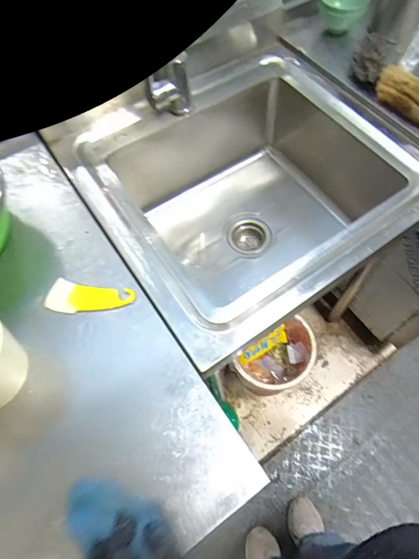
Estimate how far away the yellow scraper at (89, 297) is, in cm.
55.1
